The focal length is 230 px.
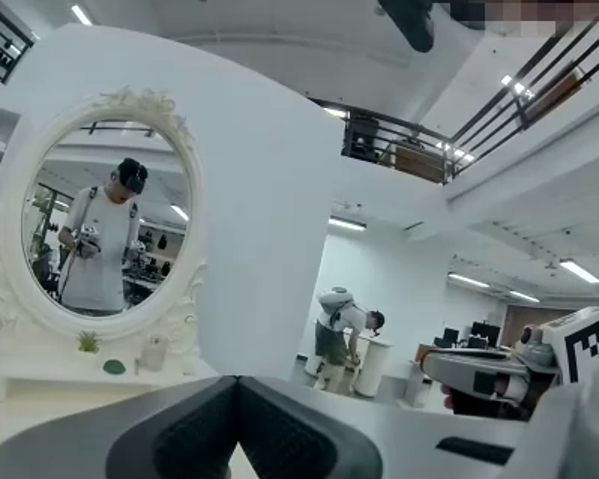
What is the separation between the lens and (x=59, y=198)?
367 millimetres

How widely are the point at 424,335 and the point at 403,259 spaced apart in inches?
55.98

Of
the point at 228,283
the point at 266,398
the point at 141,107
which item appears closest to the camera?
the point at 266,398

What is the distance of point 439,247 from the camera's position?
4.24 m

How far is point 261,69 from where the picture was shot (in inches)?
132.74

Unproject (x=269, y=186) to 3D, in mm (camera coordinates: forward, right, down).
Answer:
(1013, -130, -238)

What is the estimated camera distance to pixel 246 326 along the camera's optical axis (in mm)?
875

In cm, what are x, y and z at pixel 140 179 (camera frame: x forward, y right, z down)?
(53.7, -44.1, -18.5)

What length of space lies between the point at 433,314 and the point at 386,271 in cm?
125.5

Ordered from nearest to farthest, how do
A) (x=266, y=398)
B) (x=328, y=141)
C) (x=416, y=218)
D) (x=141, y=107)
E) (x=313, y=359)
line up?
1. (x=266, y=398)
2. (x=141, y=107)
3. (x=328, y=141)
4. (x=313, y=359)
5. (x=416, y=218)

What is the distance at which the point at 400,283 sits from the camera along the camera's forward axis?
12.836ft

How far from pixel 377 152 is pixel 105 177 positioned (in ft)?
11.24

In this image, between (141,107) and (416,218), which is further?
(416,218)

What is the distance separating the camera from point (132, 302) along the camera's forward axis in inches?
19.93

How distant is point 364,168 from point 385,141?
2.425 ft

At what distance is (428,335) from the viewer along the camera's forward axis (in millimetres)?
3818

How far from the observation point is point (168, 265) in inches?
23.18

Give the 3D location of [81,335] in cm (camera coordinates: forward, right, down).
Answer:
(34.2, -49.4, 21.9)

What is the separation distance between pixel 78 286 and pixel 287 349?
838mm

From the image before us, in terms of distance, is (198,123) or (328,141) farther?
(328,141)

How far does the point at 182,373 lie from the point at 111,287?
31.5 cm

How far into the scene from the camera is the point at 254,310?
899 millimetres

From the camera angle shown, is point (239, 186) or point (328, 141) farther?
point (328, 141)
